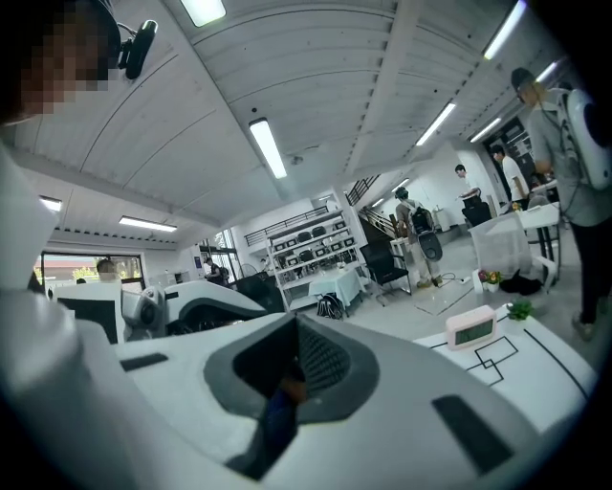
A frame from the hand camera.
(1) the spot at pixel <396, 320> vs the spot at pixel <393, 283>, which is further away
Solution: the spot at pixel <393, 283>
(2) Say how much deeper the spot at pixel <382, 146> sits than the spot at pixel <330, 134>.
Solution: about 0.62 metres
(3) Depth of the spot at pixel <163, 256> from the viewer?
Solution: about 3.10 metres
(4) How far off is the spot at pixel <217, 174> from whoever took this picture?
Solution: about 2.08 metres
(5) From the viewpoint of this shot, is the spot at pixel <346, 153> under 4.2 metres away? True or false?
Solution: true
